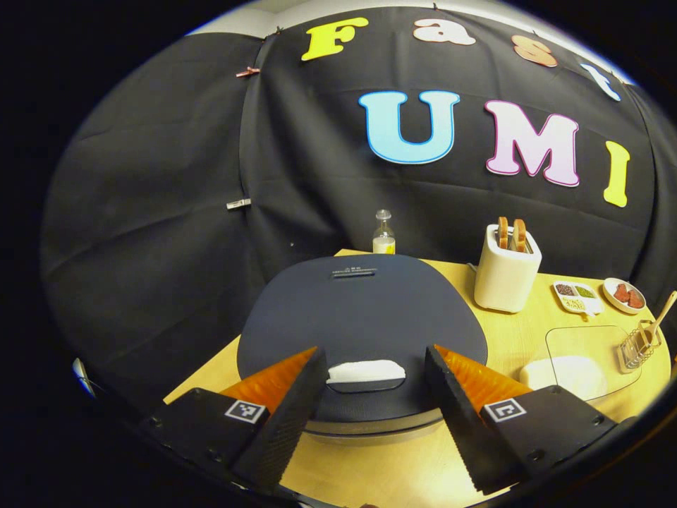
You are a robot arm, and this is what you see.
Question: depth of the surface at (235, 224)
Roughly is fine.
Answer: 0.83 m.

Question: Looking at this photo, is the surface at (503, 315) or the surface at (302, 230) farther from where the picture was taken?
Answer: The surface at (302, 230).

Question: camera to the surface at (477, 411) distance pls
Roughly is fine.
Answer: 0.06 m.

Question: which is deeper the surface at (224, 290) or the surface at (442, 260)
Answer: The surface at (224, 290).

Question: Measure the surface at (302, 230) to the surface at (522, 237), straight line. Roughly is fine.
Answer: 0.72 m.

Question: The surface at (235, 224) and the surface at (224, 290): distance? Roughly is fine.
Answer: 0.30 m.

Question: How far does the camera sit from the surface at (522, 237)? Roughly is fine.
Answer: 0.35 m.

